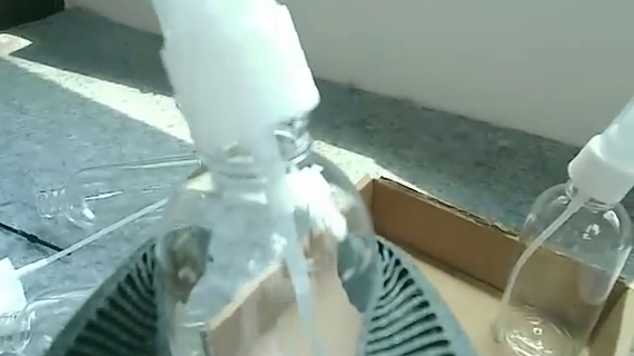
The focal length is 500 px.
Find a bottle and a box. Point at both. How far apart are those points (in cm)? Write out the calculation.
Bottle: pixel (101, 194), depth ≈ 36.9 cm
Box: pixel (464, 255), depth ≈ 29.2 cm
Offset in the image plane ≈ 24.1 cm
Depth offset = 36.9 − 29.2 = 7.7 cm
Straight-line distance = √(offset in the image plane² + depth offset²) = √(24.1² + 7.7²) = 25.3 cm
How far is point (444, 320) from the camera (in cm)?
8.8
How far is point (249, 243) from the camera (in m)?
0.095
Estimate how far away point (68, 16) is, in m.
0.684
